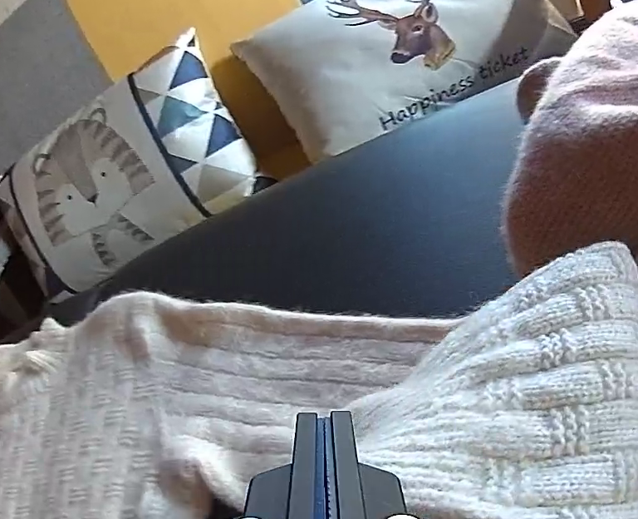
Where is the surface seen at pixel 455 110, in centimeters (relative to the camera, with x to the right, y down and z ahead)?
(12.2, -13.5, 43.4)

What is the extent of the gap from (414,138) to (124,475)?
0.345 meters

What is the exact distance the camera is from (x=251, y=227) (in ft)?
1.425

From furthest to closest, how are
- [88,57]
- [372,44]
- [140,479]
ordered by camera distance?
1. [88,57]
2. [372,44]
3. [140,479]

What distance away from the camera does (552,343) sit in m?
0.132

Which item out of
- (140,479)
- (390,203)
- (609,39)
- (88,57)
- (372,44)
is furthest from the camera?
(88,57)

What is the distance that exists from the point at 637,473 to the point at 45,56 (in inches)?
42.16

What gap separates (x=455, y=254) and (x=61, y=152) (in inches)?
31.24

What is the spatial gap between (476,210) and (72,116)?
2.683ft

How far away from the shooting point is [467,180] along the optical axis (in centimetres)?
35.6

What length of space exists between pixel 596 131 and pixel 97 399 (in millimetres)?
358

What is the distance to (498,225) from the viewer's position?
0.311 m

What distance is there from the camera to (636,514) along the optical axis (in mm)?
92

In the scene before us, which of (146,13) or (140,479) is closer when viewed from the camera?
(140,479)

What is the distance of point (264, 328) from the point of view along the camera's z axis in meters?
0.325

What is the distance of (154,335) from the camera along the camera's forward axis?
14.14 inches

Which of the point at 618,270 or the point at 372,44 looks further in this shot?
the point at 372,44

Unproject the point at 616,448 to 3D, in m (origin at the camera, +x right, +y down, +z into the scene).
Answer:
(0.074, 0.045, 0.104)

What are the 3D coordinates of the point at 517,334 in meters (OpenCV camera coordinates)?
(0.059, 0.022, 0.143)

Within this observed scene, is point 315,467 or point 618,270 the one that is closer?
point 315,467

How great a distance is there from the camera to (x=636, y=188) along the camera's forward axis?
175mm

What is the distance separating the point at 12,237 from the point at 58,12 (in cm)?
47.6

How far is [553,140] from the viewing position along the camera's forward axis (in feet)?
0.661
